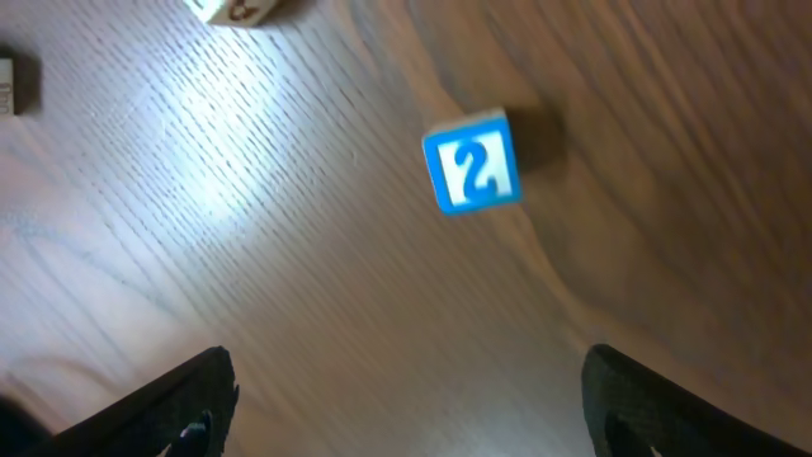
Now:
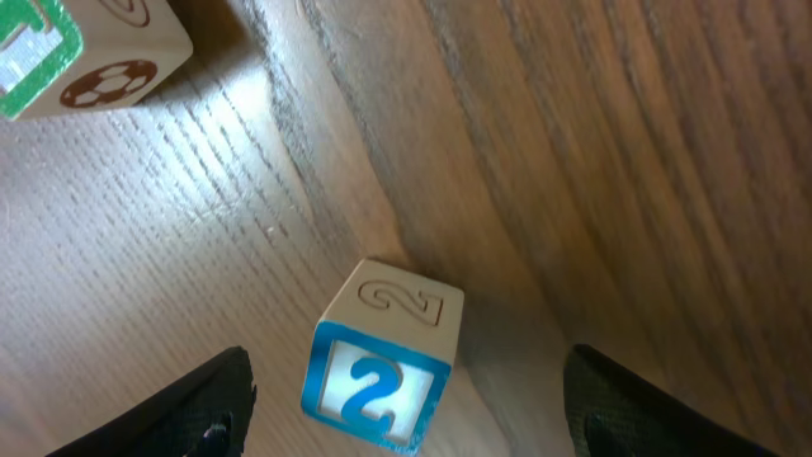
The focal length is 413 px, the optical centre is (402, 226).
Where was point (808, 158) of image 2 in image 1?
out of view
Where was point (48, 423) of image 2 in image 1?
[195, 303]
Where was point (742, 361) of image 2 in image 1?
[677, 119]
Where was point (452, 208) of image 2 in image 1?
[471, 52]
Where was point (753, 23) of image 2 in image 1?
out of view
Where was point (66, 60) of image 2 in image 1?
out of view
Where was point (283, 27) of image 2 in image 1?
out of view
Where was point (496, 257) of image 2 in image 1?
[505, 80]
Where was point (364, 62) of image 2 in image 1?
out of view
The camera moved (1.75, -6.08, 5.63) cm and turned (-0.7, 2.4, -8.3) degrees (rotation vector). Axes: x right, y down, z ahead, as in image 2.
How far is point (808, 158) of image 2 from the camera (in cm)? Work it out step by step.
Same point in image 1: out of view, so can't triangulate
Depth by eye ~ 8.4 cm
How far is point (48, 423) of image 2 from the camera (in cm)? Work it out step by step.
Same point in image 1: (195, 303)
Lens distortion: small
With the camera's turn undone = (195, 303) rotated by (0.7, -2.4, 8.3) degrees = (164, 267)
Parallax in y = 267 - 423 = -156 px
Pixels from centre = 267 - 226 = 41 px
Depth = (focal length * move down - pixels from centre * move ahead) / parallax = (413 * (-6.08) - 41 * 5.63) / (-156) = (-2511.04 - 230.83) / (-156) = -2741.87 / (-156) = 17.6 cm
